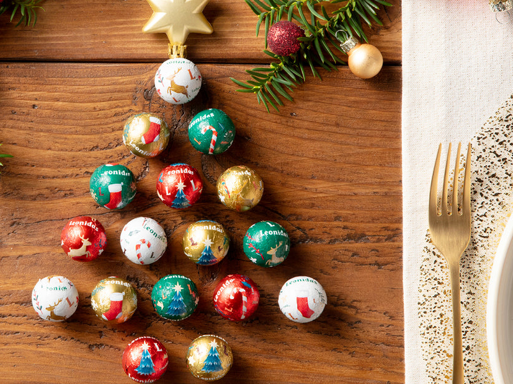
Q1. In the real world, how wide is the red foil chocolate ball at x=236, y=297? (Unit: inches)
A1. 1 in

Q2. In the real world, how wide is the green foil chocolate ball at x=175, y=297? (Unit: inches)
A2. 1 in

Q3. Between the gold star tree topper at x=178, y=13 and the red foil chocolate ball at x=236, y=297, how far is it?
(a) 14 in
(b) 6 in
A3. (b)

